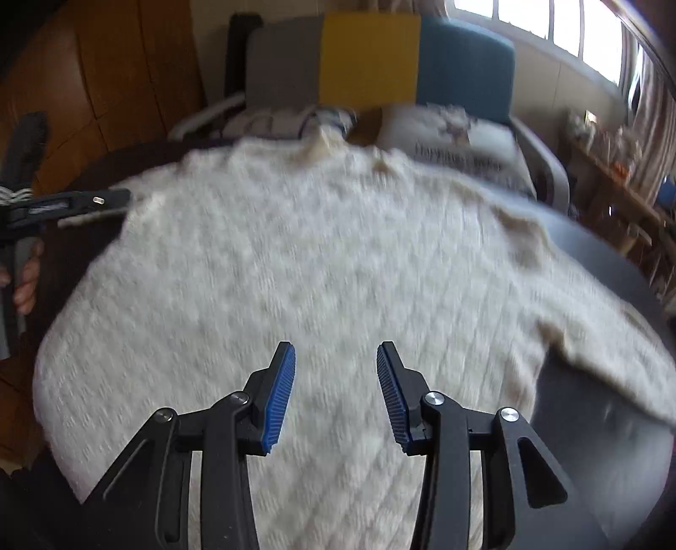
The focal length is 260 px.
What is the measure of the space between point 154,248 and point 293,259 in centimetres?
15.7

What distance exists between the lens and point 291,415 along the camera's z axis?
134 mm

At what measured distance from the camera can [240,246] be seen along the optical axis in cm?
21.9

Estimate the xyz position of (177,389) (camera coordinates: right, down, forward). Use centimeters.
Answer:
(-10.3, 7.1, 14.0)

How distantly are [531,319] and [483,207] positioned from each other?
0.145m

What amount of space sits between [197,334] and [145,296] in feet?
0.247

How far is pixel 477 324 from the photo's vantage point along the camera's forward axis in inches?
6.56

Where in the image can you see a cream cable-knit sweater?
(295, 262)

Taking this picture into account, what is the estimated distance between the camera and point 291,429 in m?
0.129

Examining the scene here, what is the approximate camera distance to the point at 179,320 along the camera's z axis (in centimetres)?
17.3

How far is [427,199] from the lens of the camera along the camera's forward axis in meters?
0.260

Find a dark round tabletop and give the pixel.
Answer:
(599,270)

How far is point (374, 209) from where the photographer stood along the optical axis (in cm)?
24.9

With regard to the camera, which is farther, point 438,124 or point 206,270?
point 438,124

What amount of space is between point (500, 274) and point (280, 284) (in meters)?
0.186

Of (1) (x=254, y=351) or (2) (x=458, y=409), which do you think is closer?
(2) (x=458, y=409)

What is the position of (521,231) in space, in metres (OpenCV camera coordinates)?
(0.201, -0.054, 0.220)

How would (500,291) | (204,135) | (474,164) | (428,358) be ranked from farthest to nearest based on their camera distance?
1. (204,135)
2. (474,164)
3. (500,291)
4. (428,358)

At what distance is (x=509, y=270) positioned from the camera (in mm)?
198
